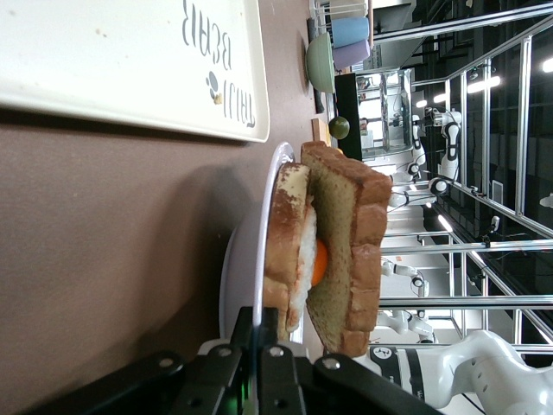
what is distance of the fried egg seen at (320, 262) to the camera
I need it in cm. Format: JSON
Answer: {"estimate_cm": 21.5}
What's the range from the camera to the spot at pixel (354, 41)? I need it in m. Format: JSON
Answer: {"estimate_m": 1.011}
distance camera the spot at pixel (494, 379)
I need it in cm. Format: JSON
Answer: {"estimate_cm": 60.5}
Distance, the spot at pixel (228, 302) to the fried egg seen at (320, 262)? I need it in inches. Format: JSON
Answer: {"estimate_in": 2.6}
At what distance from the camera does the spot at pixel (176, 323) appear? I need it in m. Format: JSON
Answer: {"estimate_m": 0.168}
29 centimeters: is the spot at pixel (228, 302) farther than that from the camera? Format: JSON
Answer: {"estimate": false}
